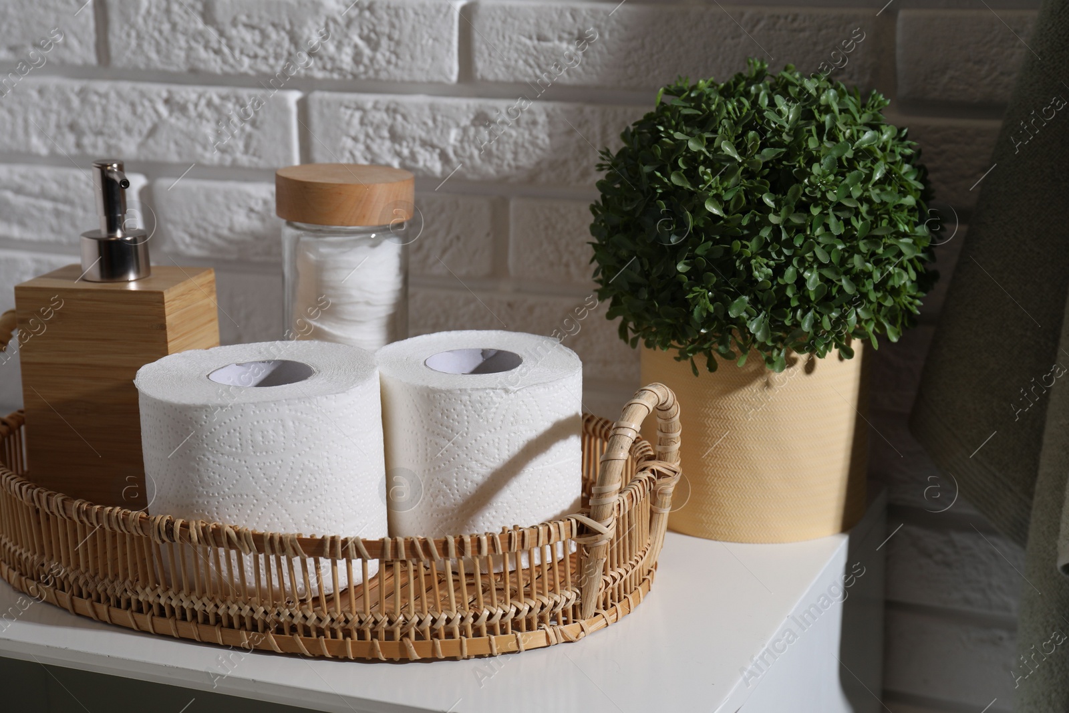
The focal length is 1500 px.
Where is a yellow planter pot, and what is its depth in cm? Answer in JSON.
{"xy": [768, 446], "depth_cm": 78.2}
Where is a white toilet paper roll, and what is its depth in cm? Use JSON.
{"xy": [267, 442], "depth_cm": 67.1}
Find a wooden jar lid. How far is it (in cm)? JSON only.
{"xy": [343, 194], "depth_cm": 77.3}
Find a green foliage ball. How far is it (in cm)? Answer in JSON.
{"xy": [764, 220], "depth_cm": 73.4}
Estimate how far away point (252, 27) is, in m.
0.93
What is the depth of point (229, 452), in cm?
67.0
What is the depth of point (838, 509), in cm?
80.8
